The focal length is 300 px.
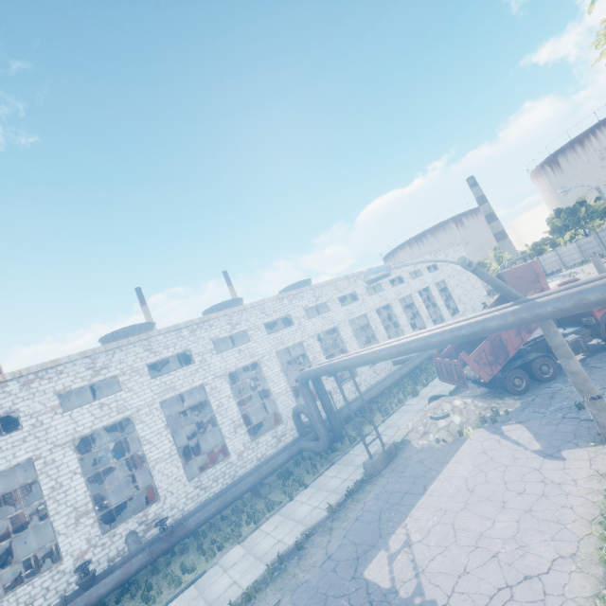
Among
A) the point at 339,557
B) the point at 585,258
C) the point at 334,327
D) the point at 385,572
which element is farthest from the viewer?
the point at 585,258

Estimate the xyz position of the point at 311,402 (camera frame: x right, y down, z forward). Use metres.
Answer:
(0.49, 5.43, 16.47)

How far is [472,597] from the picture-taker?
6887 mm

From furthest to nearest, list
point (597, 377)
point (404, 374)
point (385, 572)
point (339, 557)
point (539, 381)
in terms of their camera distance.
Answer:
point (404, 374) > point (539, 381) > point (597, 377) > point (339, 557) > point (385, 572)

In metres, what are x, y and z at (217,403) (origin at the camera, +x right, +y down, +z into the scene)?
(-5.87, 6.91, 20.75)

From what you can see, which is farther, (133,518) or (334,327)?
(334,327)

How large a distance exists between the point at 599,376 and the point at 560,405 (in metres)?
3.02

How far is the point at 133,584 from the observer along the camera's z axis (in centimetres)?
1304

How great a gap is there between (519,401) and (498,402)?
2.82 feet

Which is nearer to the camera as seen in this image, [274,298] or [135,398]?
[135,398]

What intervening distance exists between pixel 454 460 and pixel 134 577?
1423 centimetres

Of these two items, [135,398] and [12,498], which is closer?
[135,398]

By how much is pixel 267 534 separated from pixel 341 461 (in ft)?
17.5

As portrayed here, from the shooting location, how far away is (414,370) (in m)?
27.6

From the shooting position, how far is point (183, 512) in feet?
58.0

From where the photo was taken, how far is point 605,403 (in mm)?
9555

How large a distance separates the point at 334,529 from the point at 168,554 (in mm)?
9197

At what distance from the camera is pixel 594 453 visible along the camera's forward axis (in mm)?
9500

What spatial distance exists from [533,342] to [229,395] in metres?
19.0

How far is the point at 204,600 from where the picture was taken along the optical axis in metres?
10.5

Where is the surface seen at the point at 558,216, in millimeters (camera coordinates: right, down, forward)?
(45504, -15450, 54031)

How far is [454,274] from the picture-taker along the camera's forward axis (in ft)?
149

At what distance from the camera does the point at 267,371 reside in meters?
23.6
